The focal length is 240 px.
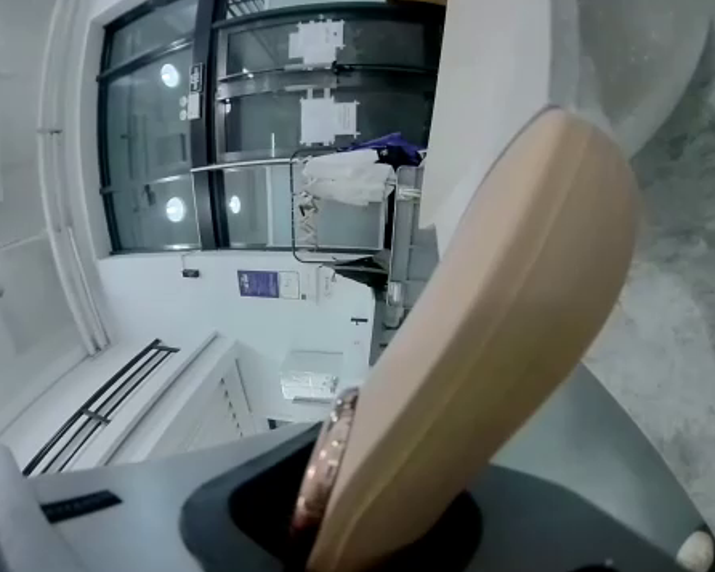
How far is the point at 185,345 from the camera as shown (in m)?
2.772

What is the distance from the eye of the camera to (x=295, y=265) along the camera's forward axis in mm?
2351

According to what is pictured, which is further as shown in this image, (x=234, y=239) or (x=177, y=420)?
(x=234, y=239)

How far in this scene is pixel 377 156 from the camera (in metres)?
1.829

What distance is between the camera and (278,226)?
8.452ft

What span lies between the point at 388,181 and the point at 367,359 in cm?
187.4

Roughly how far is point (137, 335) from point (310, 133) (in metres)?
3.639

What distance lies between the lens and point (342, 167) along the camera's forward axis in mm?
1939

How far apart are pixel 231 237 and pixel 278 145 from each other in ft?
3.843

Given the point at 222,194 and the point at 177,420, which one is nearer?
the point at 177,420

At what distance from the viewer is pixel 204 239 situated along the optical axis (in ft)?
8.323

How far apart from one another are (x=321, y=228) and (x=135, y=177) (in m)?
2.658

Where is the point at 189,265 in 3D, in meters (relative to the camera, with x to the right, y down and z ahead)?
(-1.866, -0.270, 2.375)

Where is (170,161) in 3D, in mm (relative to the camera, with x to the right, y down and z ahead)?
(-2199, -1573, 2322)

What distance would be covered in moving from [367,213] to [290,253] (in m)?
0.889

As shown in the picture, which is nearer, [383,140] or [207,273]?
[383,140]

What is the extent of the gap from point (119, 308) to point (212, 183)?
7.786ft

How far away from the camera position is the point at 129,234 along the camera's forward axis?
2.641 metres

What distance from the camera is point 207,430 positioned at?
2.422m

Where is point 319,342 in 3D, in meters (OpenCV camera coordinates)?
(-0.422, 0.632, 2.662)

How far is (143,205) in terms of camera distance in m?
2.507
